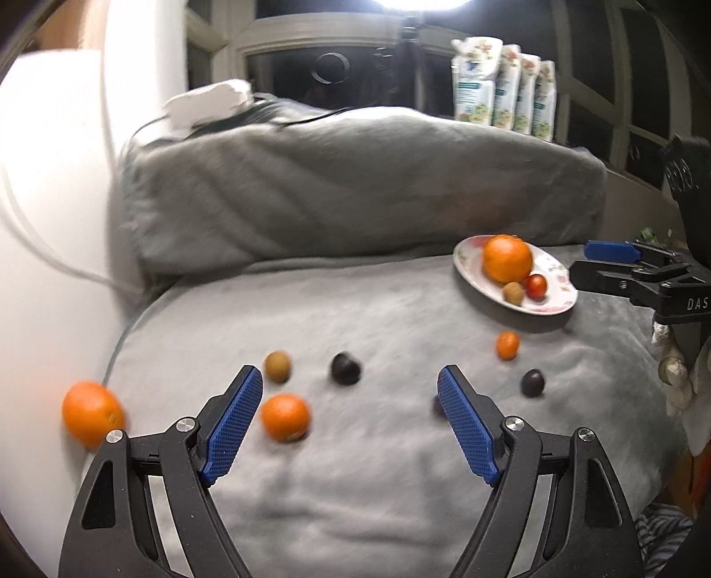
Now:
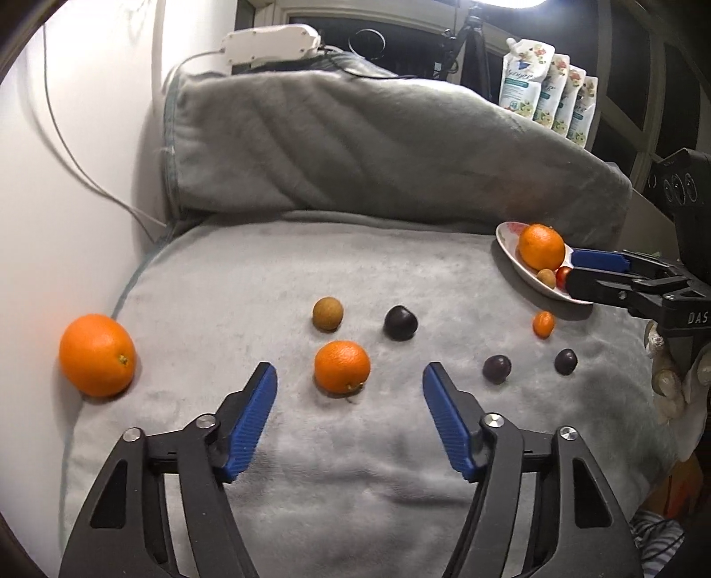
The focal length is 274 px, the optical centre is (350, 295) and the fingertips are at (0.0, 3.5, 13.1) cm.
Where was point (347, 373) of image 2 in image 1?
[285, 425]
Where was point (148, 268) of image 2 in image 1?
[129, 335]
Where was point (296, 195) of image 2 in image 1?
[251, 249]
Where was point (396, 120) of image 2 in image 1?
[330, 161]
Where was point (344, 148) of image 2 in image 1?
[285, 199]
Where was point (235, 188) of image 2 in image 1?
[195, 251]
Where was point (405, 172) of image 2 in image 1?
[348, 210]
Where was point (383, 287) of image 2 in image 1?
[333, 333]
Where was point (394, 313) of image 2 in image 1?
[336, 361]
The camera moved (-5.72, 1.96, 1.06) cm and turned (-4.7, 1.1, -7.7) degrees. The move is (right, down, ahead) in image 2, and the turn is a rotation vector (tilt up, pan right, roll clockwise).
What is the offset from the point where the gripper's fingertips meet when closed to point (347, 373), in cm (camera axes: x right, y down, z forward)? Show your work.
Same point in image 1: (285, 425)
Lens distortion: too large to triangulate
Depth by eye ≈ 16.6 cm
Right of the camera ≈ -0.2 cm
Down from the camera ≈ 4.9 cm
From the fingertips = (right, down, depth) − fingertips = (-0.2, 4.9, 16.6) − (0.0, 3.5, 13.1) = (-0.2, 1.4, 3.5) cm
Between the fingers? no
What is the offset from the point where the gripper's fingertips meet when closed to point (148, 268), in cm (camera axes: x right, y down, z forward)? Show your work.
Same point in image 1: (129, 335)
Lens distortion: too large to triangulate
Depth by eye ≈ 24.8 cm
Right of the camera ≈ -23.0 cm
Down from the camera ≈ -3.1 cm
From the fingertips = (right, down, depth) − fingertips = (-23.0, -3.1, 24.8) − (0.0, 3.5, 13.1) = (-23.0, -6.6, 11.7) cm
Between the fingers? no
